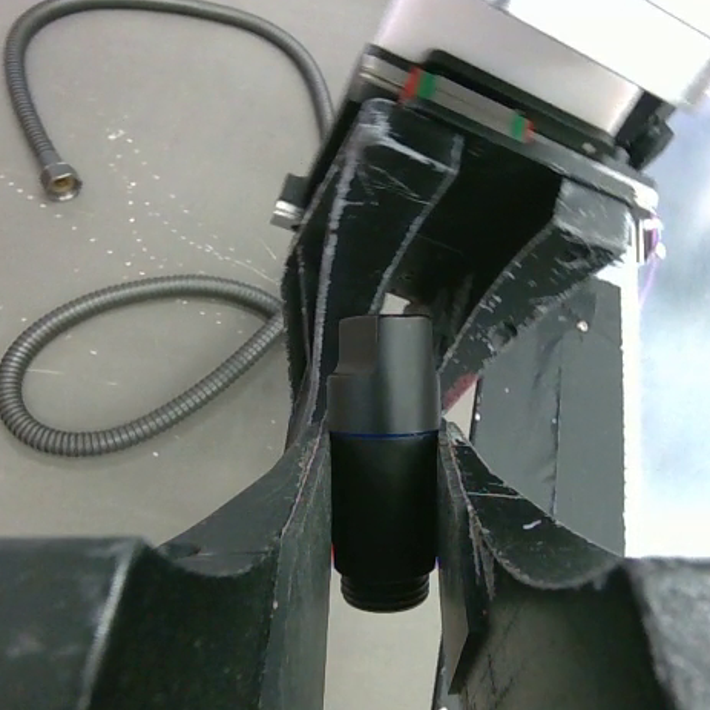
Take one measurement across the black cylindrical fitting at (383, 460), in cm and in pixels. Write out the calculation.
Actual size ≈ 6.3 cm
Edge pixels: (383, 315), (383, 611)
Size in the image = 611 − 315 = 296 px
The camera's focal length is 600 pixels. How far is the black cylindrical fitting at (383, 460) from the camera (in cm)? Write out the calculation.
Depth = focal length × actual size / size in the image = 600 × 6.3 / 296 = 12.8 cm
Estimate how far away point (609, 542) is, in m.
0.398
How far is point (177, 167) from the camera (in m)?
0.457
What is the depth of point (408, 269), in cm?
19.6
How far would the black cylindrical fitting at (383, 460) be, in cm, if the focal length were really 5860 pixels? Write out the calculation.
Depth = focal length × actual size / size in the image = 5860 × 6.3 / 296 = 124.7 cm
